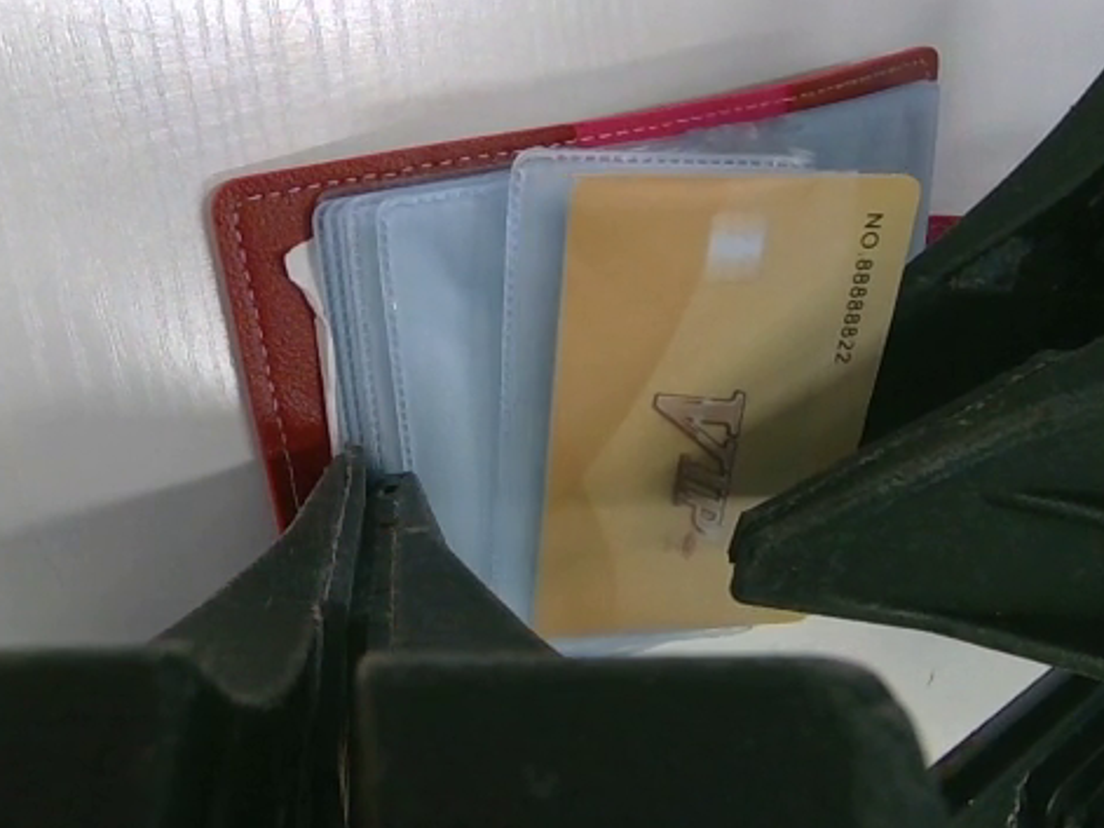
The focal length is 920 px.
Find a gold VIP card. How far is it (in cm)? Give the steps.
Pixel: (727, 301)
Opposite edges: (553, 391), (864, 417)
Size in the image = √((864 - 553)² + (417 - 391)²) = 312 px
True size ≈ 5.1 cm
Distance from the camera = focal length · true size / size in the image = 920 · 5.1 / 312 = 15.0 cm
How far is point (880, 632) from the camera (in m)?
0.257
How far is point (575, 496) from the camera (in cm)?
15.2
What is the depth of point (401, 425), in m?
0.147
